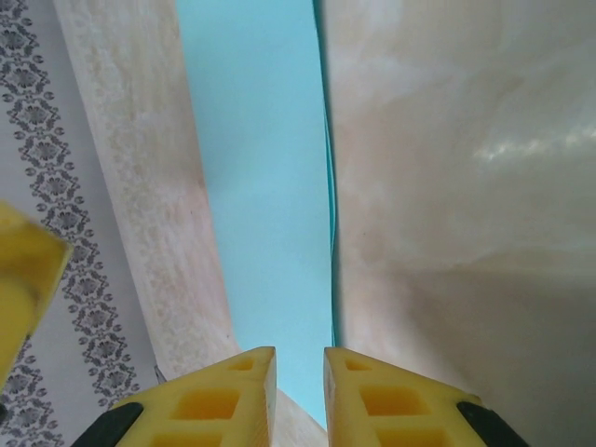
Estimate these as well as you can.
Distance and direction, both horizontal and vertical, from the gripper's aim to the paper at (251, 51)? Tell me briefly.

About 0.6 in left and 2.8 in up.

Tell me how much farther the gripper must advance to line up with the paper at (251, 51). Tell me briefly.

Roughly 2.8 in ahead of the tips.

